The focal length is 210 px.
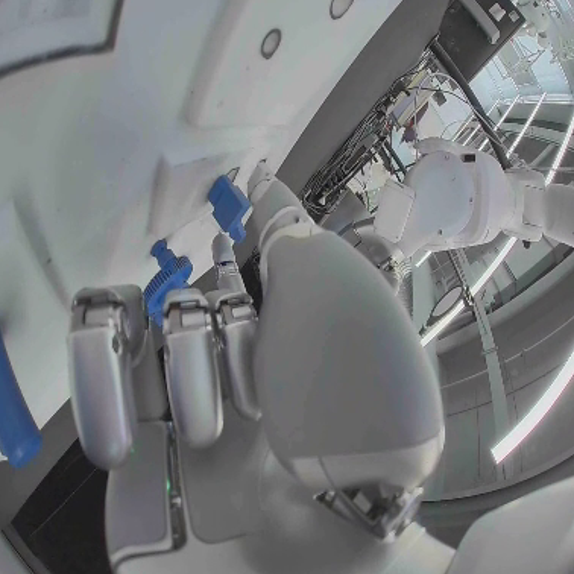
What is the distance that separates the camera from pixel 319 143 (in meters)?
0.313

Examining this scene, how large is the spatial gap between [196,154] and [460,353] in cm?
385.7

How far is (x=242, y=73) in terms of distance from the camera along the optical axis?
0.069m

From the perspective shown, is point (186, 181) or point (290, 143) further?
point (290, 143)

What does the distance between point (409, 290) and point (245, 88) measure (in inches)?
141.98

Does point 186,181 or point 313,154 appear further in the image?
point 313,154

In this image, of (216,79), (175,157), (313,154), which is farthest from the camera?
(313,154)

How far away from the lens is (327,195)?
2.247ft

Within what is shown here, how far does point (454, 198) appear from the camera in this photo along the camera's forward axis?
0.157m

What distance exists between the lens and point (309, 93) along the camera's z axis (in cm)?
13.2

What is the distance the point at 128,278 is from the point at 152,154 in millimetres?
90

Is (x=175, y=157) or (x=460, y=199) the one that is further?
(x=460, y=199)

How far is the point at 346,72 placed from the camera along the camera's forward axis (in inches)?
6.38

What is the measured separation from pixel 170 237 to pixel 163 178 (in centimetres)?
6.6

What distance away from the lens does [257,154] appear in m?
0.144

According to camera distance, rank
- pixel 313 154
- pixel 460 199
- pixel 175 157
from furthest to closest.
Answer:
pixel 313 154, pixel 460 199, pixel 175 157

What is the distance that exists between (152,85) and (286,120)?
11.2 cm

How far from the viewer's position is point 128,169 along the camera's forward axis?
0.066 metres

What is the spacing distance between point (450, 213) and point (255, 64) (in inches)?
8.05

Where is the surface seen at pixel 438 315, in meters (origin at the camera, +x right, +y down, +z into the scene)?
(0.619, 0.102, 0.709)

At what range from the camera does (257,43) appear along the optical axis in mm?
60

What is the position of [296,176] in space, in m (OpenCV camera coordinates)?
(0.020, -0.169, 0.369)

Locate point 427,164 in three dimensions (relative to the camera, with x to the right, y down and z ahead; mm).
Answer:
(139, -93, 159)
